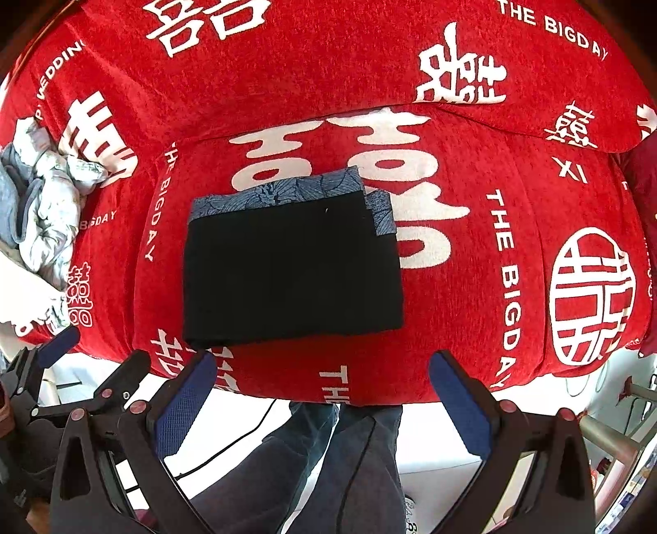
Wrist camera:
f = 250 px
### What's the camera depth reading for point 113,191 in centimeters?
48.8 centimetres.

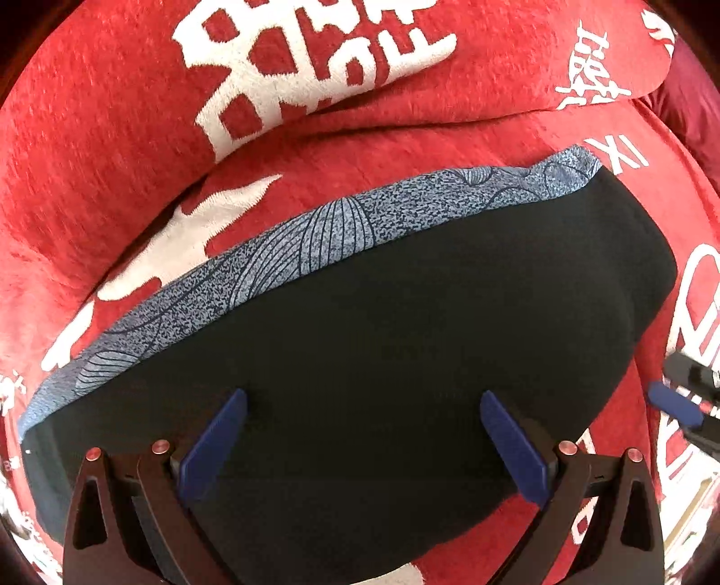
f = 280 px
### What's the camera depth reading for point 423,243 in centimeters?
14.2 centimetres.

